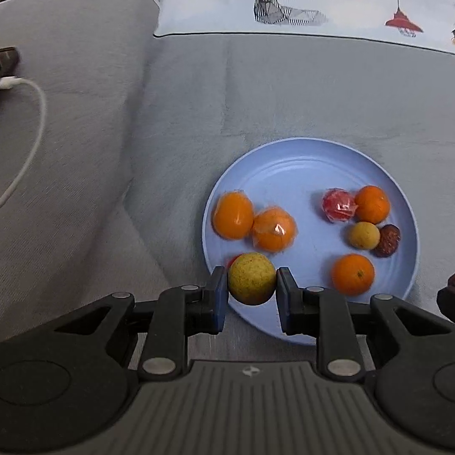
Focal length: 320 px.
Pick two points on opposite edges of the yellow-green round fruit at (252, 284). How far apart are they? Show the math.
Real size ≈ 2.4 cm
Endpoints: (251, 252), (253, 305)
Apparent size = √((253 - 251)² + (305 - 252)²) = 53 px
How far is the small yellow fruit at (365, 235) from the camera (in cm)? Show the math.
Real size ≈ 3.1 cm
Endpoints: (347, 232), (380, 239)
Apparent size = √((380 - 347)² + (239 - 232)²) = 34 px
Distance = focal length · real size / apparent size = 320 · 3.1 / 34 = 29.2 cm
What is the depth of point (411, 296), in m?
0.26
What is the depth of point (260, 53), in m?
0.42
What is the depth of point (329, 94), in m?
0.39
